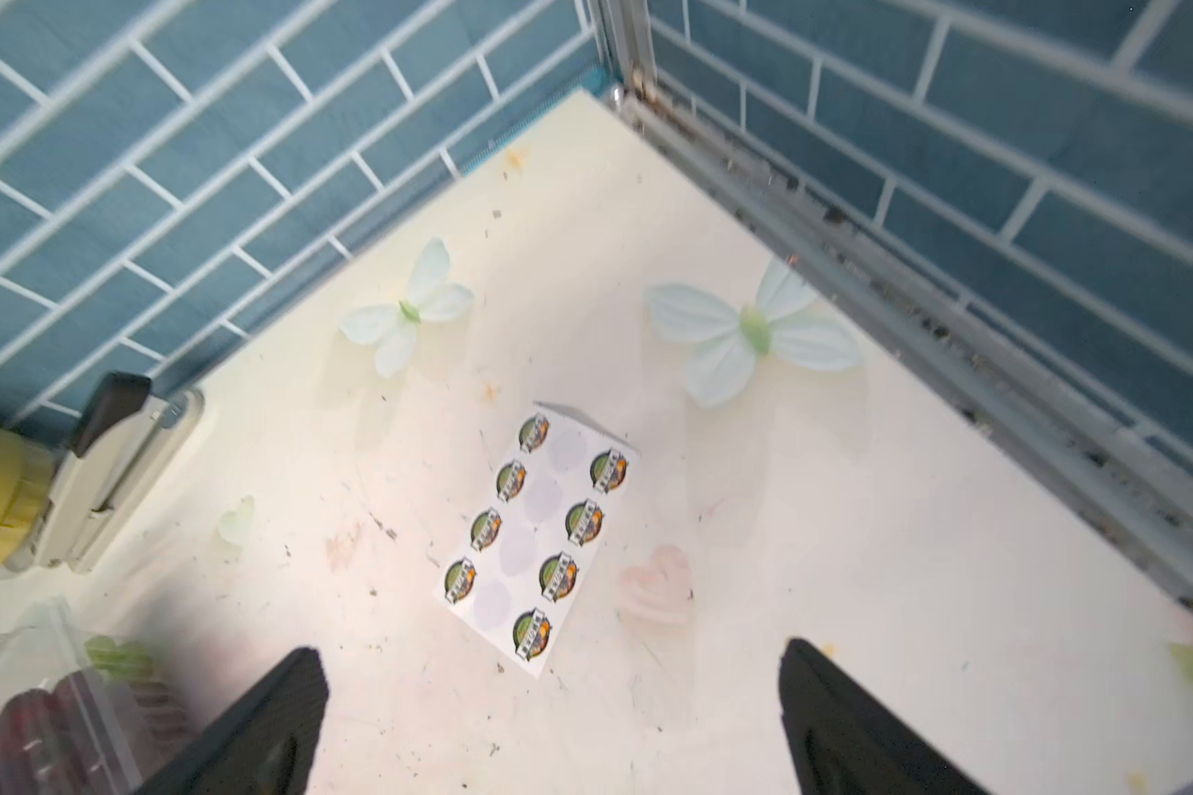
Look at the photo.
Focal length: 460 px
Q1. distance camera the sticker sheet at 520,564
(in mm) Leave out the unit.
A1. 258

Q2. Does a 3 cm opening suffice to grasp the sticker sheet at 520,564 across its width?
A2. no

